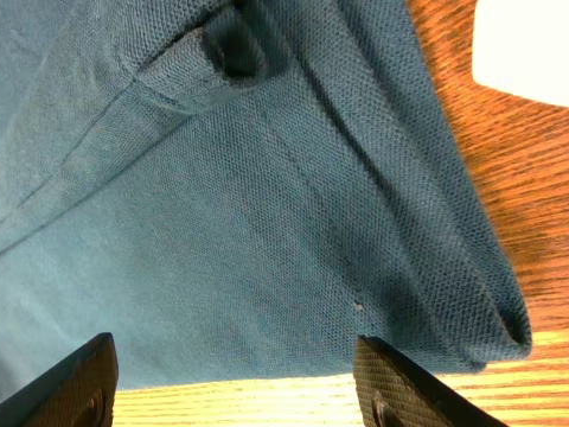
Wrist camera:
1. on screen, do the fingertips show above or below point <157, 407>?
Above
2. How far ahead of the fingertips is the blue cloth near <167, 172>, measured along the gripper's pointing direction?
About 5.8 centimeters
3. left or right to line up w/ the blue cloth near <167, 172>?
Left
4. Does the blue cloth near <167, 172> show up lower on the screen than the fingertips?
No
